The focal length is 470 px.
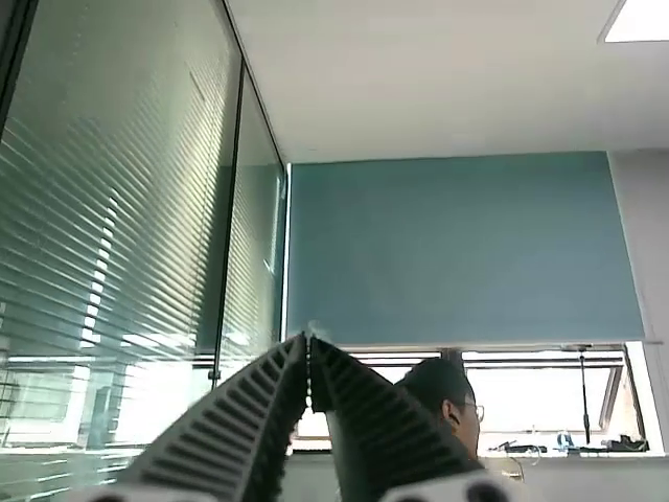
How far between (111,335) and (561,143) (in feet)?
8.110

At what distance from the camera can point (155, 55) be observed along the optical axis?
1.201 meters

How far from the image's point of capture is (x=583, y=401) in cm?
257.3

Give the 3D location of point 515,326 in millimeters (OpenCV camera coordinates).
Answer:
(934, 393, 2455)

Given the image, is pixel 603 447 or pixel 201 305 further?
pixel 603 447

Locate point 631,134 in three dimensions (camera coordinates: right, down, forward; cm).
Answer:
(158.6, -62.4, 253.5)

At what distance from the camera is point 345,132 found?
246.5 centimetres

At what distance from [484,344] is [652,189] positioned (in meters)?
1.307

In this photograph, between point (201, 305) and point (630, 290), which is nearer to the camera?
point (201, 305)

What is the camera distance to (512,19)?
73.72 inches

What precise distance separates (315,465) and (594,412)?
1523 mm

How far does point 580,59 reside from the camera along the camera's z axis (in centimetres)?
206.2

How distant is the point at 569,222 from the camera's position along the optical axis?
101.98 inches

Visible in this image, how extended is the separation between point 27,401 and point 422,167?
231.2 cm

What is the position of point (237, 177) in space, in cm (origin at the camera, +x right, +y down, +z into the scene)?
(-37.8, -28.5, 182.4)

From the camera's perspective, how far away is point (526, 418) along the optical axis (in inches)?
100.78

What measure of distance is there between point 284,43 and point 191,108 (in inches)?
28.16

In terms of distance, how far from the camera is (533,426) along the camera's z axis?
254.5cm

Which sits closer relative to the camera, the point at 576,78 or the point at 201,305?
the point at 201,305

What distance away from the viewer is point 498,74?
213.3cm

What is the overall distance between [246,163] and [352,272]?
901mm
